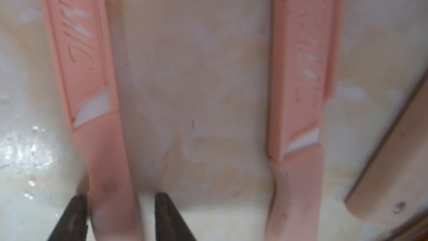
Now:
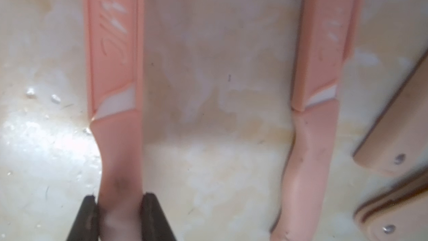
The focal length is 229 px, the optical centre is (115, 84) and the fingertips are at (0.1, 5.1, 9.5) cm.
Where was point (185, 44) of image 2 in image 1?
[135, 88]
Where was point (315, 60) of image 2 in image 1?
[291, 102]
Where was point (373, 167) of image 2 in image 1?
[369, 219]
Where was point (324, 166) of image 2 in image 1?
[312, 221]
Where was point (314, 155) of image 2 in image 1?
[299, 210]
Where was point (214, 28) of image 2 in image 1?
[168, 68]
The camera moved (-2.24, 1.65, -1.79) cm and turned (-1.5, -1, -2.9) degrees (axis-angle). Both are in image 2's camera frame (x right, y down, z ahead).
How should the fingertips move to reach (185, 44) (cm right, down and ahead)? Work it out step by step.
In image 1: (135, 88)
Lens distortion: small
Without the rotation = (135, 88) rotated by (1.5, 1, 2.9) degrees = (139, 83)
Shift in x = 139 − 185 = -46 px
Pixels from centre = 139 − 115 = 24 px
Depth = (focal length × move right − pixels from centre × move ahead) / shift = (229 × (-2.24) − 24 × (-1.79)) / (-46) = (-512.96 − (-42.96)) / (-46) = -470 / (-46) = 10.2 cm
Right of the camera = (x − centre x) × depth / focal length = (185 − 115) × 10.2 / 229 = 3.1 cm
Down from the camera = (y − centre y) × depth / focal length = (44 − 84) × 10.2 / 229 = -1.8 cm
From the fingertips = (right, down, depth) − fingertips = (3.1, -1.8, 10.2) − (0.1, 5.1, 9.5) = (3.0, -6.9, 0.7) cm
Between the fingers? no
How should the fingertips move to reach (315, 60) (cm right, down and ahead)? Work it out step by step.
In image 1: (291, 102)
Lens distortion: small
Without the rotation = (291, 102) rotated by (1.5, 1, 2.9) degrees = (296, 105)
Shift in y = 105 − 60 = 45 px
Pixels from centre = 105 − 84 = 21 px
Depth = (focal length × move down − pixels from centre × move ahead) / shift = (229 × 1.65 − 21 × (-1.79)) / 45 = (377.85 − (-37.59)) / 45 = 415.44 / 45 = 9.2 cm
Right of the camera = (x − centre x) × depth / focal length = (315 − 115) × 9.2 / 229 = 8.0 cm
Down from the camera = (y − centre y) × depth / focal length = (60 − 84) × 9.2 / 229 = -1.0 cm
From the fingertips = (right, down, depth) − fingertips = (8.0, -1.0, 9.2) − (0.1, 5.1, 9.5) = (7.9, -6.1, -0.3) cm
Between the fingers? no
